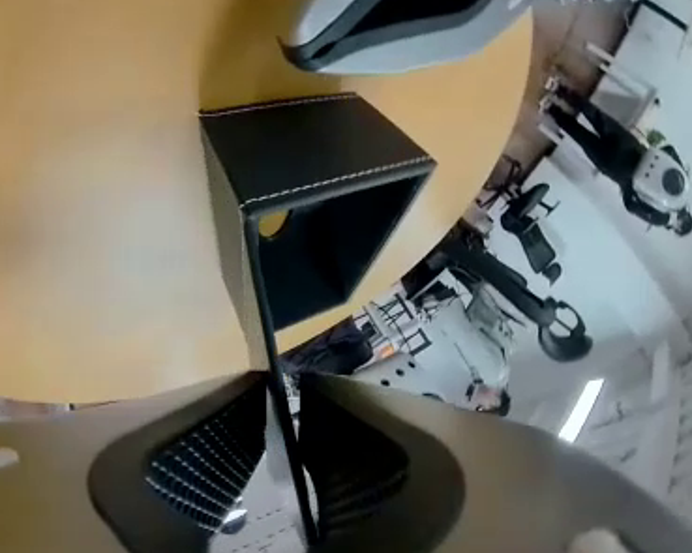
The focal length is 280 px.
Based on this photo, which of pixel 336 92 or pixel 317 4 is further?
pixel 336 92

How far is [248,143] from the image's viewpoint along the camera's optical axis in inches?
5.06

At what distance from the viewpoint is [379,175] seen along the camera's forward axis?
144mm

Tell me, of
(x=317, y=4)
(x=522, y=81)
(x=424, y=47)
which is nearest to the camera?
(x=317, y=4)

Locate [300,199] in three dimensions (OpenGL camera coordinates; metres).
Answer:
(-0.020, 0.035, -0.125)

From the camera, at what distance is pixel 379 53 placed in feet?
0.276

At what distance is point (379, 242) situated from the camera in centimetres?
21.2

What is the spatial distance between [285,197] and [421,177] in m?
0.087

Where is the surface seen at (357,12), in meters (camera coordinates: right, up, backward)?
(0.007, 0.080, -0.066)

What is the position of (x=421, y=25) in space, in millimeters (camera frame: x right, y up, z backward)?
(30, 85, -77)

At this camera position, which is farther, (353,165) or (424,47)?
(353,165)

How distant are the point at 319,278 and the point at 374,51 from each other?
0.746 ft

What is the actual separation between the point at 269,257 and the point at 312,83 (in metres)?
0.168

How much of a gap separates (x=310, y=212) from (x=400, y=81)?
0.480 feet

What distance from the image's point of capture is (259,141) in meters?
0.131

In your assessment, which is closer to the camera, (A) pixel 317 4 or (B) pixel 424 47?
(A) pixel 317 4

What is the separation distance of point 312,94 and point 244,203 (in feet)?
0.366

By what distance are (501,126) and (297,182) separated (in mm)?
424

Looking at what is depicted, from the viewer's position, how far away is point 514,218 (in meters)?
2.915

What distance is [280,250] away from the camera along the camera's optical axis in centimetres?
28.2

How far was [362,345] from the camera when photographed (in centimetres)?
118.5

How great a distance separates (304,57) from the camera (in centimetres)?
7.7

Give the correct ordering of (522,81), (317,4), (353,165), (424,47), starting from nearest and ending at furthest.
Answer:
(317,4), (424,47), (353,165), (522,81)
